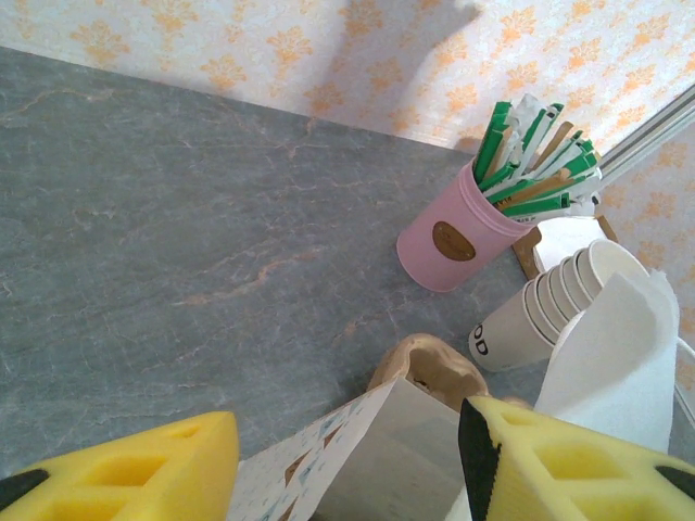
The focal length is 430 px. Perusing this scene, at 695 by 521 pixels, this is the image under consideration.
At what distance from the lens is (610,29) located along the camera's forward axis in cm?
61.4

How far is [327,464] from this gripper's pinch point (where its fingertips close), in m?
0.060

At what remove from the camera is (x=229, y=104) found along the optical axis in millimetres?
583

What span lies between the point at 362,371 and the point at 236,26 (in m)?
0.429

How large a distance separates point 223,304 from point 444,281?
275mm

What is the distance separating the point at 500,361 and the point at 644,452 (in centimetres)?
47.0

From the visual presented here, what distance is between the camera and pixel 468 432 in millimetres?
86

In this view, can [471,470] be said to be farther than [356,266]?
No

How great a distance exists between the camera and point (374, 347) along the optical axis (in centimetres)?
47.8

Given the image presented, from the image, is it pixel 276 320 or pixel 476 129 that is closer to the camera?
pixel 276 320

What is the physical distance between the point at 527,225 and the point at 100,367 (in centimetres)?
42.9

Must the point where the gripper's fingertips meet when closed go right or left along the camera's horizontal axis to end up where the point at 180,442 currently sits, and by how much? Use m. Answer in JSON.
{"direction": "left", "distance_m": 0.029}

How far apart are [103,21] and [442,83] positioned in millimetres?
449

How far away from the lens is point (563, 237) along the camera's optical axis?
2.248 ft

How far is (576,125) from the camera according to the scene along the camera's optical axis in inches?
30.60

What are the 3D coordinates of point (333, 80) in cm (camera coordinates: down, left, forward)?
(-25.5, 1.2, 60.0)

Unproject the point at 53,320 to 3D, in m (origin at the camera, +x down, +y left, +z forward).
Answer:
(0.050, 0.242, 0.355)

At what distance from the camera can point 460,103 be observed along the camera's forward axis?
68.2cm

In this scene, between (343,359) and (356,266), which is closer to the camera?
(343,359)

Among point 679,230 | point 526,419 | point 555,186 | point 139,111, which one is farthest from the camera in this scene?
point 679,230

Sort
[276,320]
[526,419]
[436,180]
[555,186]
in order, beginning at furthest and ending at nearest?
[436,180] → [276,320] → [555,186] → [526,419]

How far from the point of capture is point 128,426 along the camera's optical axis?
0.339 metres

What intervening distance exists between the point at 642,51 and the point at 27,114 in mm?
846

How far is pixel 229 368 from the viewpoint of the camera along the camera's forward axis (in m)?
0.397

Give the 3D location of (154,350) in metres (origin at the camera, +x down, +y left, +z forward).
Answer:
(0.079, 0.166, 0.377)

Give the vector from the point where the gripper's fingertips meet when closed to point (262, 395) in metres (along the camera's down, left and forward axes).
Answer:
(0.090, 0.076, 0.303)

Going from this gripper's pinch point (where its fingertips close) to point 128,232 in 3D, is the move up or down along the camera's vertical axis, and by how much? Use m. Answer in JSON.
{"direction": "up", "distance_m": 0.063}
